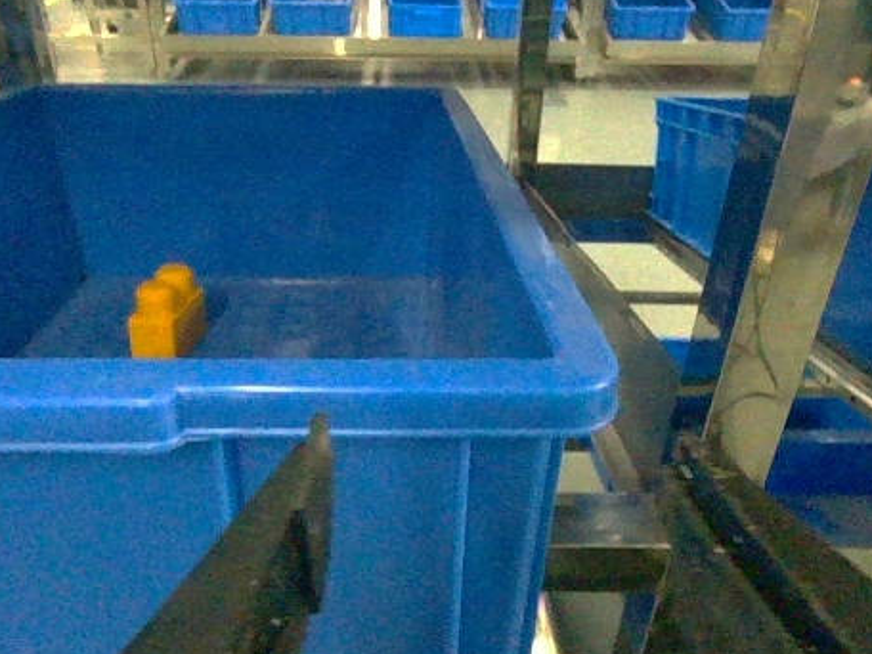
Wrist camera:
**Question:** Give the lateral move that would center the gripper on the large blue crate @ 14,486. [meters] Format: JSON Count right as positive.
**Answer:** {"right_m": -0.115}

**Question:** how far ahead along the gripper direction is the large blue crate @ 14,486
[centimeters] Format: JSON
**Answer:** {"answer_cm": 7.5}

